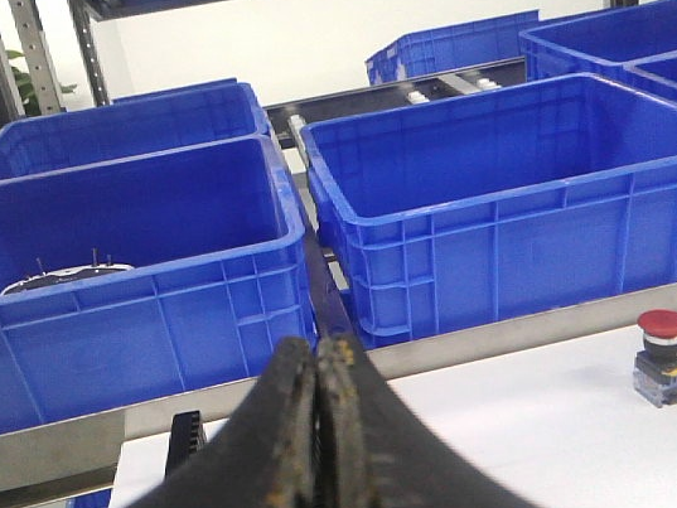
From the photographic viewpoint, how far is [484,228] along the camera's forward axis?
1.994 ft

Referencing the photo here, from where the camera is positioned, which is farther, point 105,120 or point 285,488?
point 105,120

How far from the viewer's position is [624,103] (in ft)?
2.696

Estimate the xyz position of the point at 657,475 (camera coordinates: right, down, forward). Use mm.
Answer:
(240, 167, 486)

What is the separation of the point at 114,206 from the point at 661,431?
0.676 meters

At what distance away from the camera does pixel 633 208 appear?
63.4 cm

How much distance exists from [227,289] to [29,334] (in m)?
0.182

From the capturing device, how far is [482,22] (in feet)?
5.885

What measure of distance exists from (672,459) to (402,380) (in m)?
0.246

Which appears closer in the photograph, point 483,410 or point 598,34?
point 483,410

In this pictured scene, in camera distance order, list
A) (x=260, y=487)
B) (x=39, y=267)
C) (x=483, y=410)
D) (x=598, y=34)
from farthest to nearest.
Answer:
(x=598, y=34), (x=39, y=267), (x=483, y=410), (x=260, y=487)

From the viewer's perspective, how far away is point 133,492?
54.9 cm

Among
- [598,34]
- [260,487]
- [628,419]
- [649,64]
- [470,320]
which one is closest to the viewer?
[260,487]

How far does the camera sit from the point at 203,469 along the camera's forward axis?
0.074 m

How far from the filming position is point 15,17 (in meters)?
1.475

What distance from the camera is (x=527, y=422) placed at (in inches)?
22.10

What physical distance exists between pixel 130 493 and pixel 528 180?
688 mm

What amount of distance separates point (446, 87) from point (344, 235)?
964 millimetres

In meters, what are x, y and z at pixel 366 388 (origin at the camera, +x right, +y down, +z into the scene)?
(0.004, 0.021, 0.098)

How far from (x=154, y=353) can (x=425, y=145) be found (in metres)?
0.486

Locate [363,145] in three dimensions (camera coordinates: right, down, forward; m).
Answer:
(0.035, -0.152, 0.865)

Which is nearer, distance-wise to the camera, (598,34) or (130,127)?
(130,127)

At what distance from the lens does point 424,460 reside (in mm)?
77
